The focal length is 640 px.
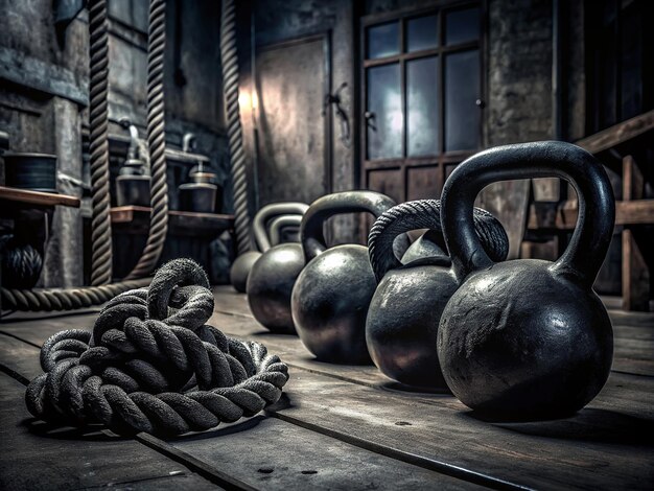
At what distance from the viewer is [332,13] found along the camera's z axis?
306 inches

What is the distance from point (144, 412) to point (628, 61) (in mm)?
5473

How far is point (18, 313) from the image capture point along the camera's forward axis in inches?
157

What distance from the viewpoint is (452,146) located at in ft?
23.4

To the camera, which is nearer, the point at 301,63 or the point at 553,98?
the point at 553,98

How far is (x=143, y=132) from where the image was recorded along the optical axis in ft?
21.2

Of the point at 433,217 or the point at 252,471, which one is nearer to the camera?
the point at 252,471

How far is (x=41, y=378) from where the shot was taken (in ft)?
5.20

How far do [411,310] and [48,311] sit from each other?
2.94 metres

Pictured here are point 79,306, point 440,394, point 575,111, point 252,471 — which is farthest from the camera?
point 575,111

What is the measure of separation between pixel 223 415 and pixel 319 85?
6896mm

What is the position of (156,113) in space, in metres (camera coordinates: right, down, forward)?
(-1.32, -1.02, 4.95)

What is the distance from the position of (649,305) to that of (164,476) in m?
4.09

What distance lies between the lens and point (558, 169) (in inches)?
58.5

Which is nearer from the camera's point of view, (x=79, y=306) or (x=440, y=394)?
(x=440, y=394)

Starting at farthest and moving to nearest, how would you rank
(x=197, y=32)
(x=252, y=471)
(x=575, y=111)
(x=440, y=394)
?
(x=197, y=32) > (x=575, y=111) > (x=440, y=394) > (x=252, y=471)

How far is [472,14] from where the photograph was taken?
7.01 metres

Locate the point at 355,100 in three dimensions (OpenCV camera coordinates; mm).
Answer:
(344, -1733, 7703)

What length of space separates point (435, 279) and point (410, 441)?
0.60m

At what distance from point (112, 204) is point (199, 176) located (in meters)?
0.86

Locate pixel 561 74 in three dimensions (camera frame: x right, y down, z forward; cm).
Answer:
(231, -168, 633)

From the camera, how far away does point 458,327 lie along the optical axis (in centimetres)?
149

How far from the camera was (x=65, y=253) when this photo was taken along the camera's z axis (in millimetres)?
5020
